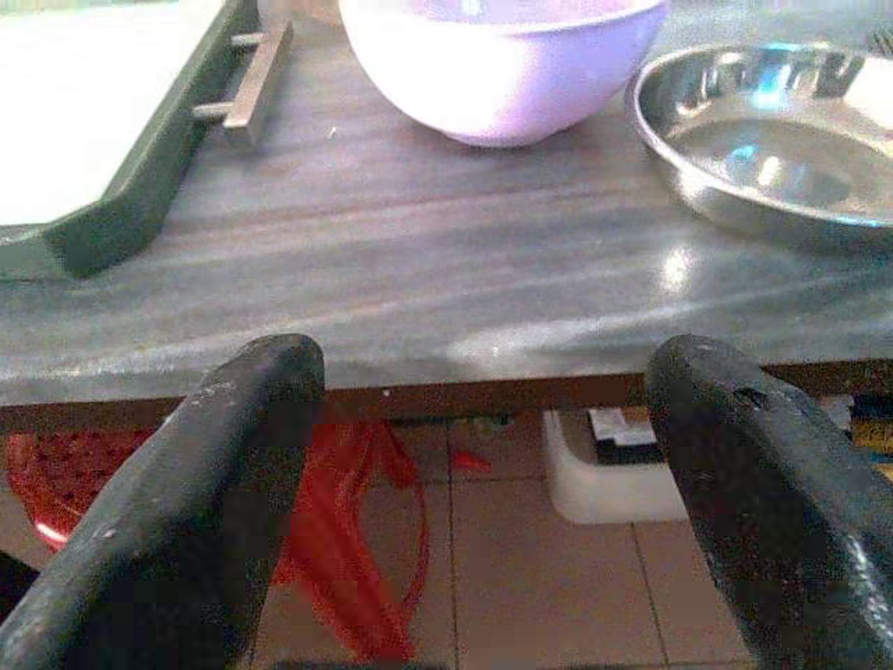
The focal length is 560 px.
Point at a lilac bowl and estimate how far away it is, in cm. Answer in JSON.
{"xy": [501, 62], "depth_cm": 19.3}
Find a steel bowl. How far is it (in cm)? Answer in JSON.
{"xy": [769, 141], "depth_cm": 23.9}
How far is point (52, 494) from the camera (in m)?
0.432
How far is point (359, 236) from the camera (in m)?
0.213
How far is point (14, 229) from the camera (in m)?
0.190
